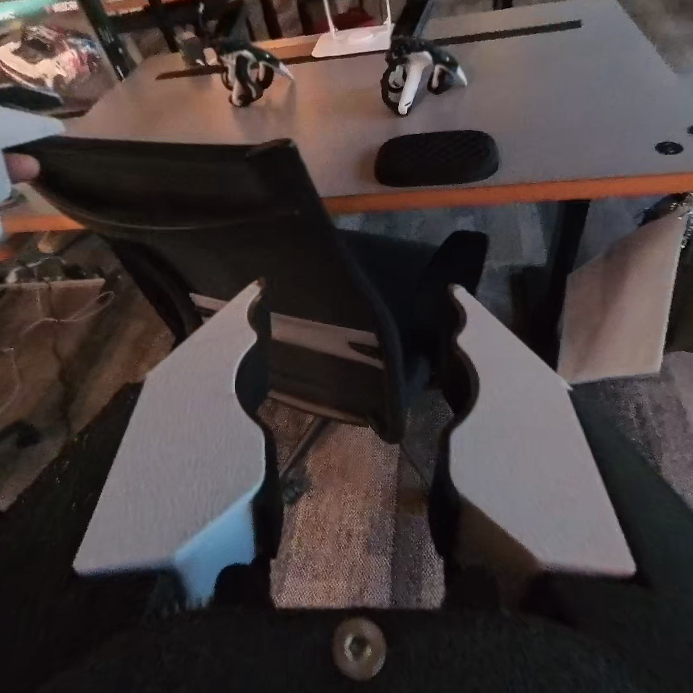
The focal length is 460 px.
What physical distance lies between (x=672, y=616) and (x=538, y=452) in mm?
27

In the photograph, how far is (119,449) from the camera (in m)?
0.080

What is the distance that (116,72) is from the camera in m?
1.180

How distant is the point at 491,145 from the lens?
667mm

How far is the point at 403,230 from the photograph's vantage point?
6.110ft

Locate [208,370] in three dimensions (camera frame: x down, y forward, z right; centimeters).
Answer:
(0.4, 9.6, -2.8)

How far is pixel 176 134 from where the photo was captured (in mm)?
926

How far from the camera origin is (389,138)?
0.767 meters

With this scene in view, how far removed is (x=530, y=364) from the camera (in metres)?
0.097

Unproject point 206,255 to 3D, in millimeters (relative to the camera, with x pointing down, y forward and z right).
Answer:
(-141, 692, -210)

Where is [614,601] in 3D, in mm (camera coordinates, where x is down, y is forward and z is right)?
(32, 58, 34)

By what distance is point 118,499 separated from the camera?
0.235 feet

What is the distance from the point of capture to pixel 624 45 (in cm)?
83.8

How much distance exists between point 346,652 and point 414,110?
90.3 centimetres
